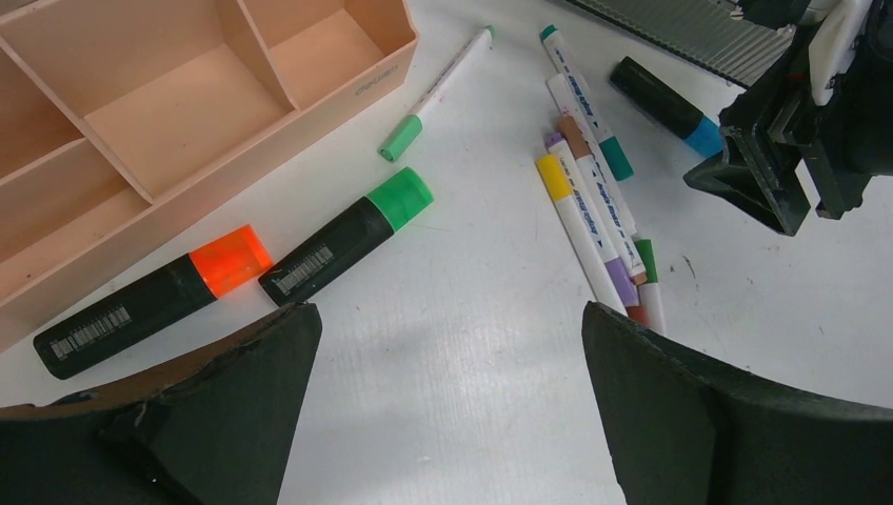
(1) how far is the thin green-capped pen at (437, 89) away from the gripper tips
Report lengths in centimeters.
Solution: approximately 18.6 cm
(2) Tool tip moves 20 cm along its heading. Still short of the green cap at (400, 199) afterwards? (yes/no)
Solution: no
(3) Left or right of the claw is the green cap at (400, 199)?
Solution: left
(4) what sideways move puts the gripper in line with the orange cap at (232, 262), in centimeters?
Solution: left 11.0 cm
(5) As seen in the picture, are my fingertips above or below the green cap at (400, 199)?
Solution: below
